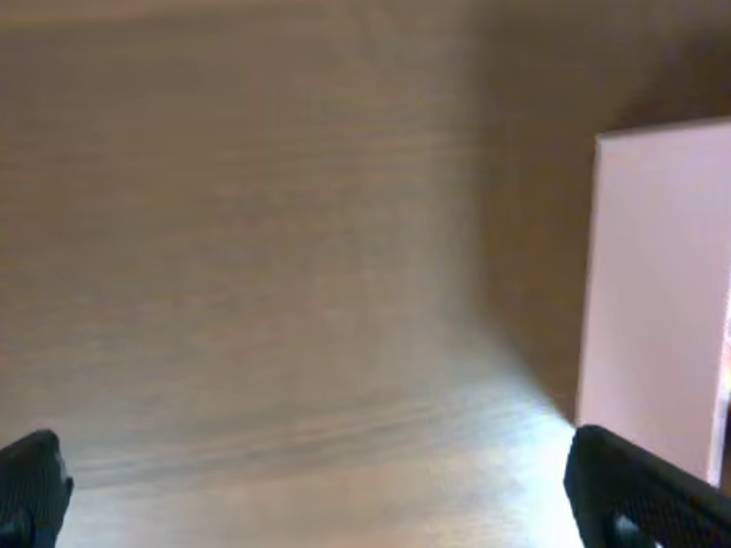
[INFO] lens-to-point [665, 20] distance: 32 centimeters
[INFO] point-to-point distance point [425, 135]–point [190, 495]: 26 centimeters
[INFO] camera range to point [70, 524]: 31 centimeters
